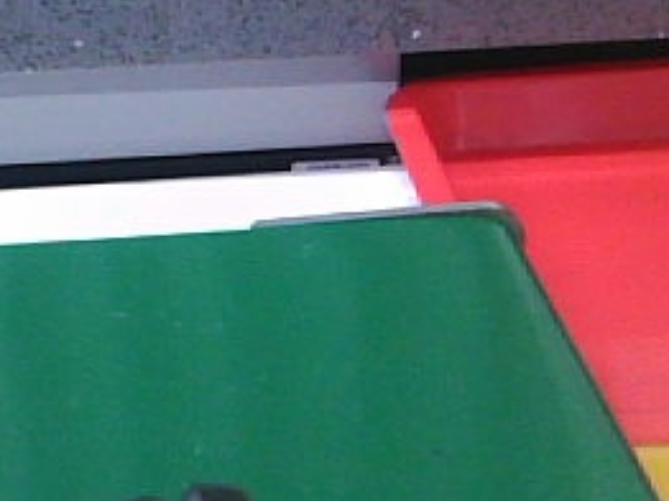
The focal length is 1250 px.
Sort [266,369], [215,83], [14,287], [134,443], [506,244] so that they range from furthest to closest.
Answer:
[215,83]
[506,244]
[14,287]
[266,369]
[134,443]

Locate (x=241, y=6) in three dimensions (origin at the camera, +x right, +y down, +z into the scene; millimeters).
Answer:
(-37, -98, 503)

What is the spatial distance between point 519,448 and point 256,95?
0.947ft

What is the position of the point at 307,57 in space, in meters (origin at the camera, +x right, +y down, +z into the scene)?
(-0.011, -0.079, 0.519)

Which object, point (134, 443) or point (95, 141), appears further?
point (95, 141)

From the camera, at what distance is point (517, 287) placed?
34.2 centimetres

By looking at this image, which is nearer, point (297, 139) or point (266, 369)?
point (266, 369)

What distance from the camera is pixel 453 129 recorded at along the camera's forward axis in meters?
0.55

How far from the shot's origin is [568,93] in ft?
1.80

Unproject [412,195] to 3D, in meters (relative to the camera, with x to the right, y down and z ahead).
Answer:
(0.032, -0.023, 0.536)

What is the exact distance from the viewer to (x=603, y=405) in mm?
300

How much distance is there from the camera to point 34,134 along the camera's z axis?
538mm

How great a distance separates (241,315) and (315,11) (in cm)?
21.3

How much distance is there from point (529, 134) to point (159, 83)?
0.526 feet

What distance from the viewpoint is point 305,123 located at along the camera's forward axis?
0.55 m

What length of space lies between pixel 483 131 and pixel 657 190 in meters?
0.07

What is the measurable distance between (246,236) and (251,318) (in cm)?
4.2

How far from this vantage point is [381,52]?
0.53 metres

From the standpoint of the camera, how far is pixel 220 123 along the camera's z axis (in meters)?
0.55

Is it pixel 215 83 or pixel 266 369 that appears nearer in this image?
pixel 266 369

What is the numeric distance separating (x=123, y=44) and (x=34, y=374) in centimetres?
23.1

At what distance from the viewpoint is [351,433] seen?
28.7 cm

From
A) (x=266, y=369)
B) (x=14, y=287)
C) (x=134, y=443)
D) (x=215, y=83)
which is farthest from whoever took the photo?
(x=215, y=83)
